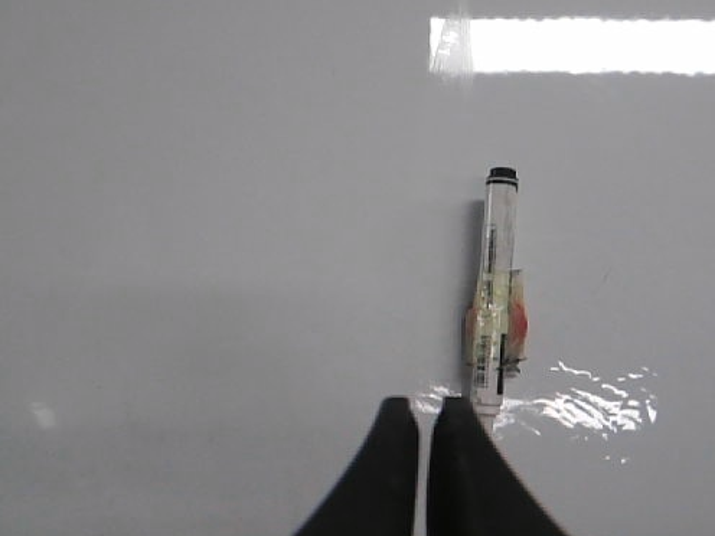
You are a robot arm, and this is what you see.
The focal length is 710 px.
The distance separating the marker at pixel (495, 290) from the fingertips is 21.2 centimetres.
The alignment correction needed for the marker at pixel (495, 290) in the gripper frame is 3.4 centimetres to the right and 6.1 centimetres down.
